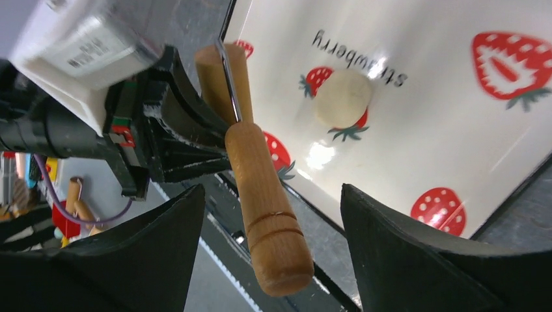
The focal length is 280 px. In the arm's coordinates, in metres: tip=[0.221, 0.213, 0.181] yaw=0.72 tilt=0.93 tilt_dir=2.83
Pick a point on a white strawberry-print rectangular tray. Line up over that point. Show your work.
White strawberry-print rectangular tray: pixel (447, 142)
Going straight down, the gripper lands at: (278, 187)
Offset right in the image ≈ 0.068 m
Offset up in the image ≈ 0.017 m
Image right, in the arm's axes = (cos(yaw), sin(yaw)) = (cos(0.72), sin(0.72)) = (0.752, 0.659)
Image up, in the arm's axes = (-sin(yaw), cos(yaw)) = (-0.659, 0.752)
Move = offset right * image right + offset up * image up = 0.068 * (0.752, 0.659) + 0.017 * (-0.659, 0.752) = (0.040, 0.058) m
Target = tip + move = (0.221, 0.213) + (0.040, 0.058) = (0.261, 0.271) m
Distance to move = sqrt(0.040^2 + 0.058^2) = 0.070 m
Lined up before the move (within 0.02 m)? 0.070 >= 0.02, so no
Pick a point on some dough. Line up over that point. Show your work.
Dough: pixel (344, 94)
Going straight down, the gripper lands at: (278, 187)
Offset right in the image ≈ -0.028 m (measured in the arm's xy plane; from this camera angle, the point appears right of the landing spot)
Offset up in the image ≈ 0.064 m
Image right, in the arm's axes = (cos(yaw), sin(yaw)) = (cos(0.72), sin(0.72)) = (0.752, 0.659)
Image up, in the arm's axes = (-sin(yaw), cos(yaw)) = (-0.659, 0.752)
Move = offset right * image right + offset up * image up = -0.028 * (0.752, 0.659) + 0.064 * (-0.659, 0.752) = (-0.063, 0.030) m
Target = tip + move = (0.221, 0.213) + (-0.063, 0.030) = (0.158, 0.243) m
Distance to move = sqrt((-0.063)^2 + 0.030^2) = 0.070 m
Lined up before the move (within 0.02 m)? 0.070 >= 0.02, so no
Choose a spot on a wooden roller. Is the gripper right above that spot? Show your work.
Wooden roller: pixel (209, 68)
Going straight down, the gripper lands at: (278, 187)
Offset right in the image ≈ -0.078 m
Offset up in the image ≈ 0.075 m
Image right, in the arm's axes = (cos(yaw), sin(yaw)) = (cos(0.72), sin(0.72)) = (0.752, 0.659)
Image up, in the arm's axes = (-sin(yaw), cos(yaw)) = (-0.659, 0.752)
Move = offset right * image right + offset up * image up = -0.078 * (0.752, 0.659) + 0.075 * (-0.659, 0.752) = (-0.108, 0.005) m
Target = tip + move = (0.221, 0.213) + (-0.108, 0.005) = (0.113, 0.218) m
Distance to move = sqrt((-0.108)^2 + 0.005^2) = 0.108 m
Lined up (within 0.02 m)? 0.108 >= 0.02, so no
